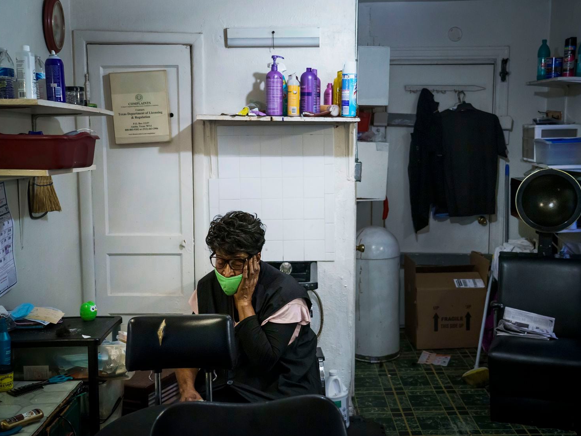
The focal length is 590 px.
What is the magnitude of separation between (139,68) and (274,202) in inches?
39.7

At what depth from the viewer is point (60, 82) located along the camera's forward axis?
88.9 inches

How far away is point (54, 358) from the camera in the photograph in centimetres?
238

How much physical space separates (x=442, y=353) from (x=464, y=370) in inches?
13.7

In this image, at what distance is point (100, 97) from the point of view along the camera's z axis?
315 centimetres

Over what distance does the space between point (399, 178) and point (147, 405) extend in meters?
2.81

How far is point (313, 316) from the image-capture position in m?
3.31

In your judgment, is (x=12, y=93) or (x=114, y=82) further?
(x=114, y=82)

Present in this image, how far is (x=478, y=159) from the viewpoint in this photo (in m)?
4.49

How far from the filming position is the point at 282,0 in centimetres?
311

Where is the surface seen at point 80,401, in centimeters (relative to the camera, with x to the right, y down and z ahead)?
(-79, 69, 223)

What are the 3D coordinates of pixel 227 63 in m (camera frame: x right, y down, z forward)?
(-0.34, -0.82, 3.14)

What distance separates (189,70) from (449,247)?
2.70 meters

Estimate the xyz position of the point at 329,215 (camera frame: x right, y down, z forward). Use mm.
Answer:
(216, -13, 3236)

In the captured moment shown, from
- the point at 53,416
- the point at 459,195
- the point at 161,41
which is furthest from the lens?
the point at 459,195

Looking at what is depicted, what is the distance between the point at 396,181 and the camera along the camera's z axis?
477 cm

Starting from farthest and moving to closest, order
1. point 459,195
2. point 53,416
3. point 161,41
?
point 459,195 > point 161,41 > point 53,416

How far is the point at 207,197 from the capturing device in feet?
10.5

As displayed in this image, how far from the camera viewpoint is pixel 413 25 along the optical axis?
4.57 m

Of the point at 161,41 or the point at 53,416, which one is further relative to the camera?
the point at 161,41

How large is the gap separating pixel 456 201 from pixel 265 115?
2119 mm

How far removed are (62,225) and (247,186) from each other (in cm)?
97

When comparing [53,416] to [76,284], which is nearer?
[53,416]
